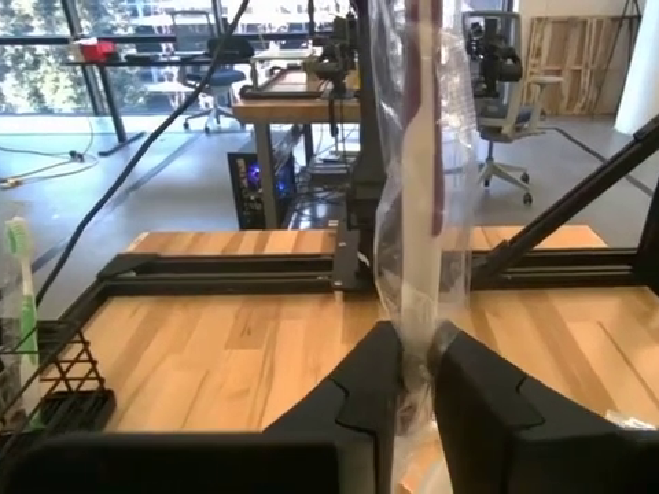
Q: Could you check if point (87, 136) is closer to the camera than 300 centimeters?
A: no
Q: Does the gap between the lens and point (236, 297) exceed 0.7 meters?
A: no
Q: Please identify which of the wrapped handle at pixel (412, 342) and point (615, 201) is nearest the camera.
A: the wrapped handle at pixel (412, 342)
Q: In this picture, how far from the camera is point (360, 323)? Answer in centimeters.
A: about 53.0 centimeters
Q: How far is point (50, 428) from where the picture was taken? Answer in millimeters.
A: about 408 millimeters
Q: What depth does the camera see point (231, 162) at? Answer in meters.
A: about 2.422 meters
